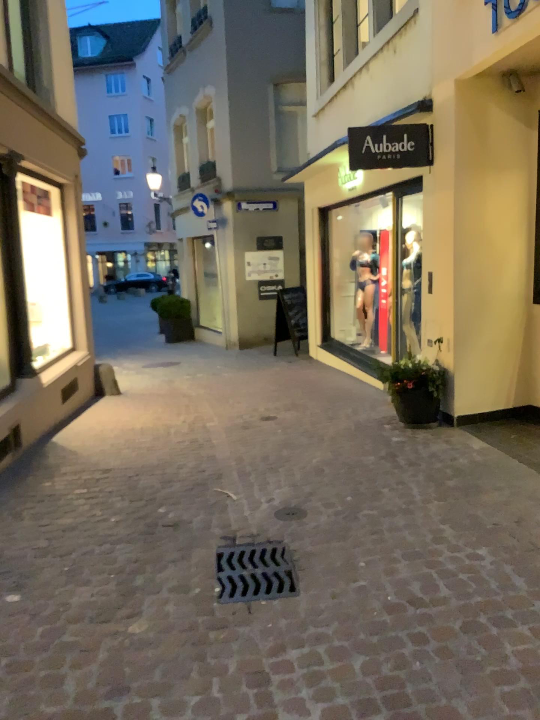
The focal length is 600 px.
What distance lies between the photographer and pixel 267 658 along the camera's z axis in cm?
220

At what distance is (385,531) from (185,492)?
1395mm

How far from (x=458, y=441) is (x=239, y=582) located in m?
2.51

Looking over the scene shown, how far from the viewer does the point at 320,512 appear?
11.7 ft

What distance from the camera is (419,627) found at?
233cm

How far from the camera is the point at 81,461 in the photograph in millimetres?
4684

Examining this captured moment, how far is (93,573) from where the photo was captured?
2.87 metres

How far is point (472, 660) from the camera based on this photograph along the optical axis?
2.11 meters

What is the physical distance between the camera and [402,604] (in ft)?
8.20

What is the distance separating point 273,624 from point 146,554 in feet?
3.00

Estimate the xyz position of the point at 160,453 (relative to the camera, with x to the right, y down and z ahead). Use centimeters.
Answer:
(-88, 82, 488)

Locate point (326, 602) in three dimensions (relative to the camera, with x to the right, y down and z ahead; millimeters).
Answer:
(246, 1069, 2578)

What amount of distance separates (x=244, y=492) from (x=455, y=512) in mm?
1338

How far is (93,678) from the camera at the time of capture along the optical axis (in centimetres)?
210

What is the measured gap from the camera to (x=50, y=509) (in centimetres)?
371

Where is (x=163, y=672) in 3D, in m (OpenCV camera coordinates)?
(-0.37, 1.13, 2.13)
